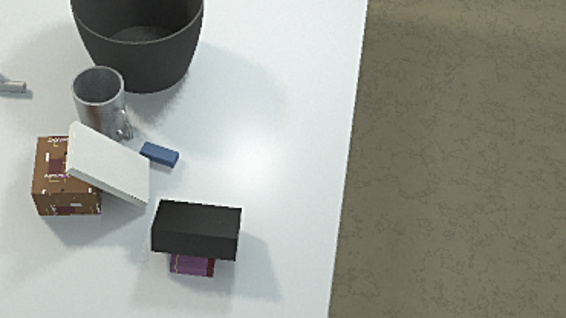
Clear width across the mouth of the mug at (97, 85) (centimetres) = 8
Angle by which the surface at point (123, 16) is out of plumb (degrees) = 16
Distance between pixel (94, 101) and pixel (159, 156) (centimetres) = 16
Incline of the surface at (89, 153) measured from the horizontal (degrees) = 44
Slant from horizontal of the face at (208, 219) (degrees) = 22
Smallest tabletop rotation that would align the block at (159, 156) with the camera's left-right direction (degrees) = 19
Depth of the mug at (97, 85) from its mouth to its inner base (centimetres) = 11
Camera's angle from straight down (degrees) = 37
